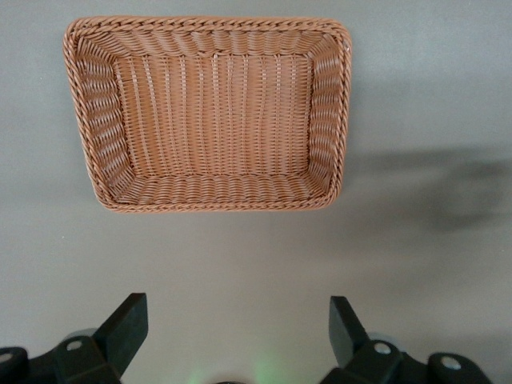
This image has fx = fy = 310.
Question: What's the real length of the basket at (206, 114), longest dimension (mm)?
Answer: 343

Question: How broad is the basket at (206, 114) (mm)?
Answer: 242

